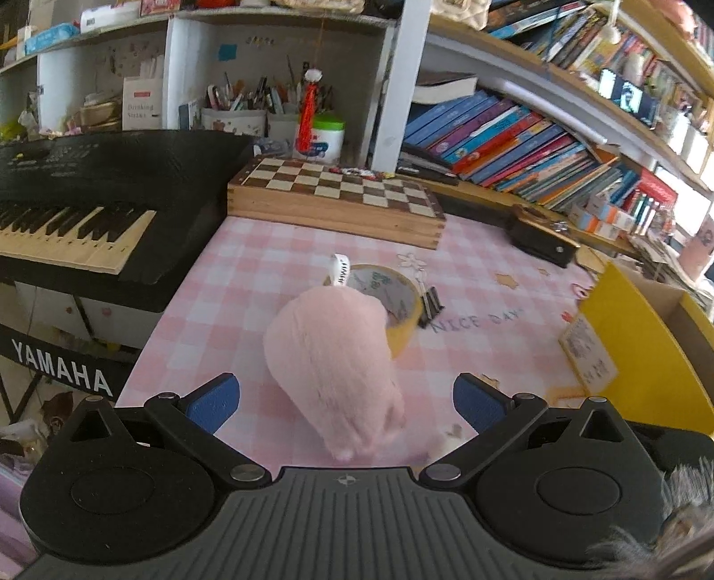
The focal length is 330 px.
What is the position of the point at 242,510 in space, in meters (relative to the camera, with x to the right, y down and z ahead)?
(-0.018, 0.038, 0.048)

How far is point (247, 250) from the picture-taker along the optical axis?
36.4 centimetres

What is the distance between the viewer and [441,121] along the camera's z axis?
0.536 metres

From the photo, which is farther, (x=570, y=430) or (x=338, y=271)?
(x=338, y=271)

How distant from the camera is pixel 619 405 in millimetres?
226

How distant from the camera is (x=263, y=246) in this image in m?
0.375

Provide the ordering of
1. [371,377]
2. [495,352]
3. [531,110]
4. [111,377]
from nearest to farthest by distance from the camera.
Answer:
[371,377] < [495,352] < [531,110] < [111,377]

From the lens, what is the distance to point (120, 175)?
1.264 feet

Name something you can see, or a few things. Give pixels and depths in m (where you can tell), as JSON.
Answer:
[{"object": "wooden chessboard box", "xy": [335, 201], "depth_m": 0.401}, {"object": "yellow cardboard box", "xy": [643, 348]}, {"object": "pink plush toy", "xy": [335, 362], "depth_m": 0.179}, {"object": "black Yamaha keyboard", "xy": [89, 201], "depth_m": 0.357}]

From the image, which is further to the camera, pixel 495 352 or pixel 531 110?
pixel 531 110

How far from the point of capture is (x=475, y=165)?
580 millimetres

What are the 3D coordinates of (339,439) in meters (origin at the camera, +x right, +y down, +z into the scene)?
(-0.003, 0.082, 0.179)

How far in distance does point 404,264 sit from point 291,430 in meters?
0.249

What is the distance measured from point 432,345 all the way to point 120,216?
39.6cm

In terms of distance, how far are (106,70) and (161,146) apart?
0.542 m

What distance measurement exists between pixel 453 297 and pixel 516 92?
410mm

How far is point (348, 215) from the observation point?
0.411 metres

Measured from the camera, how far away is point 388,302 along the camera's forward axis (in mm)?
295
